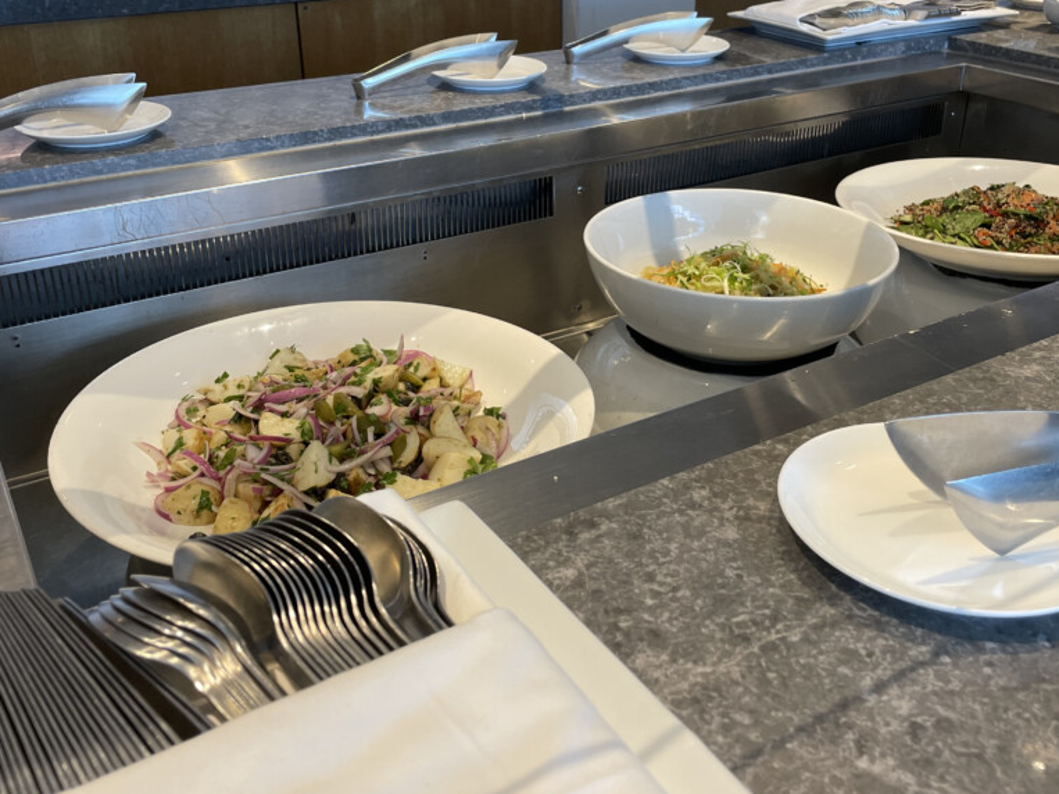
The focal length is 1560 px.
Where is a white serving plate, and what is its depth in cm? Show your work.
Position in the image: (244, 349)
Edges: (52, 446), (555, 349)
Size in pixels = √((555 − 52)² + (446 − 349)²) = 512 px
Real size ≈ 42.9 cm
Distance = focal length × real size / size in pixels = 1560 × 42.9 / 512 = 130.7 cm
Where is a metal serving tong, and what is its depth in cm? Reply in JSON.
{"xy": [28, 102], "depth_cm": 146.2}
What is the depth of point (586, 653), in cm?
93.2
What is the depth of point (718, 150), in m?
1.708
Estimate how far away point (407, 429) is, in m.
1.246
